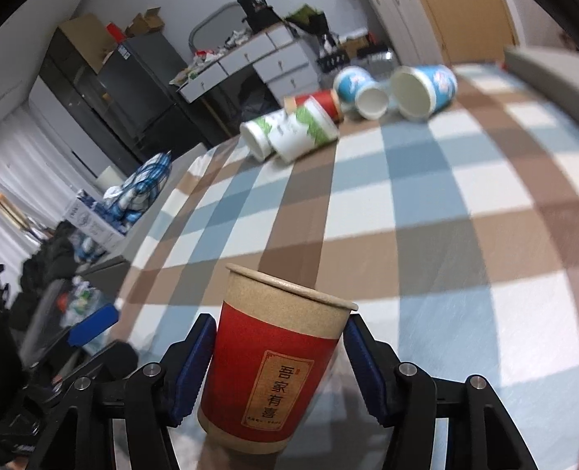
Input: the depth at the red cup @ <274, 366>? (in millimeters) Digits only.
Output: 90
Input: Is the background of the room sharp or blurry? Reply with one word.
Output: Blurry
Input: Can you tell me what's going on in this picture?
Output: A black gripper is positioned around a red and tan paper cup on a checked tablecloth, with more cups lying farther back and a cluttered room behind.
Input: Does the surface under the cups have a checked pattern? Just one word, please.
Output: Yes
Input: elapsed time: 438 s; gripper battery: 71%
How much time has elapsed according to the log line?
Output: The elapsed time is 438 s.
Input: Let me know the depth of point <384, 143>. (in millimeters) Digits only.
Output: 284
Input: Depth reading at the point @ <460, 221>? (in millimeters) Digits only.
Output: 166
